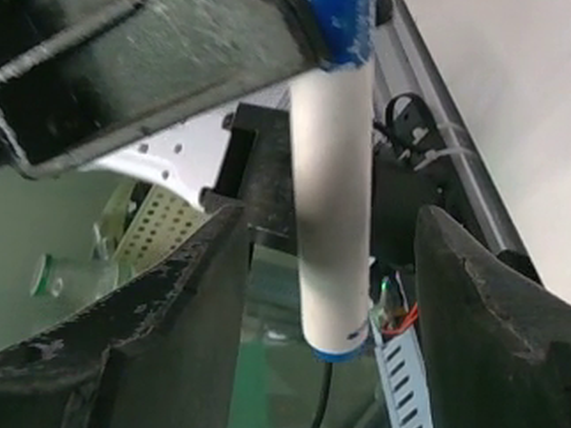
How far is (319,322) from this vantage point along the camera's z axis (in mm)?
158

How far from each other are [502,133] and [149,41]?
33.6 cm

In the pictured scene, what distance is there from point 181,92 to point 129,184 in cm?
92.7

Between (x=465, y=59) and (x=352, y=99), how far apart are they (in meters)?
0.391

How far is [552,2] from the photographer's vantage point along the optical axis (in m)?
0.410

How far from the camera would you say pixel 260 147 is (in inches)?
14.99

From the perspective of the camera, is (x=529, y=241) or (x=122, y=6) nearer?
(x=122, y=6)

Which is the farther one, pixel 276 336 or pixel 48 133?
pixel 276 336

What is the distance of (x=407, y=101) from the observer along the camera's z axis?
0.522 m

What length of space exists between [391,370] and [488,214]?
12.2 centimetres

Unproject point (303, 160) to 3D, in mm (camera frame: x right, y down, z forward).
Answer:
(3, -10, 129)

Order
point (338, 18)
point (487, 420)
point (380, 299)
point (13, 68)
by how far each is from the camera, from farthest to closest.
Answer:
point (380, 299), point (13, 68), point (338, 18), point (487, 420)

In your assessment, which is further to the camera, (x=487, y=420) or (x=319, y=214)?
(x=319, y=214)

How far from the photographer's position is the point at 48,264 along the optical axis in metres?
0.780

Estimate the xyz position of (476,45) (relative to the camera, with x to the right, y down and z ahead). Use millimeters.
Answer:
(135, -119, 470)

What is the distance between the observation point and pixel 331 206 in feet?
0.438

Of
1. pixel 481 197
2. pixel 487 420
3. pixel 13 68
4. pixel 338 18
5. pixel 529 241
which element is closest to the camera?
pixel 487 420

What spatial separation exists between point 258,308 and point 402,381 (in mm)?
461

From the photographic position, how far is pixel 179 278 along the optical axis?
10.3 cm

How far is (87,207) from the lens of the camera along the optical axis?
1.094 meters

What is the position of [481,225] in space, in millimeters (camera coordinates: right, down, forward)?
(118, 7, 411)

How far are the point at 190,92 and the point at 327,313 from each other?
5.8 cm

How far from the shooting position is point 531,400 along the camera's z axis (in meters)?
0.062
